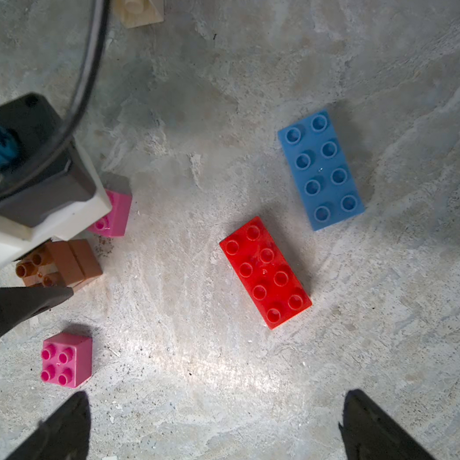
Question: Could you tell me the width of the red brick at (x=264, y=271)? Use millimetres.
Answer: 31

Question: Distance of the red brick at (x=264, y=271) from the lens? Use millimetres.
Answer: 187

Question: How far is the white brick at (x=138, y=2) from the red brick at (x=264, y=271)? Use millimetres.
Answer: 186

